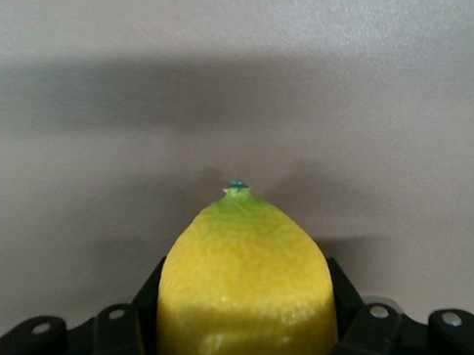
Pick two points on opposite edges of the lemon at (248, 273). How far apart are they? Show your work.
True span: about 5.3 cm
Edges: (161, 273), (328, 273)
Apparent span = 328 - 161 = 167 px
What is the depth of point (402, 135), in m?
0.153
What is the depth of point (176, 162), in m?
0.156
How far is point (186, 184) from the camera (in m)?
0.159
